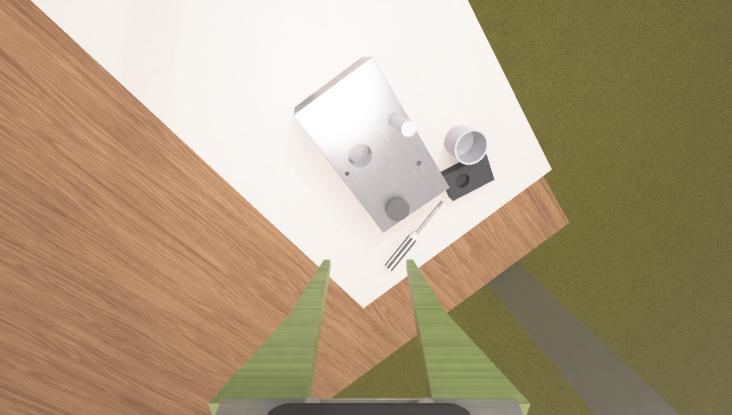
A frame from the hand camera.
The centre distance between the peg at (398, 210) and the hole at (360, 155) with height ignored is 8 cm.
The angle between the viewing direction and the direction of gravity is 26°.
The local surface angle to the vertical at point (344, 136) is 90°.
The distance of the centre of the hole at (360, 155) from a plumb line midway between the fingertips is 3 cm.
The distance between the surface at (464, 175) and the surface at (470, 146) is 4 cm.
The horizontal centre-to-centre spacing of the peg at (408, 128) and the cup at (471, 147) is 12 cm.
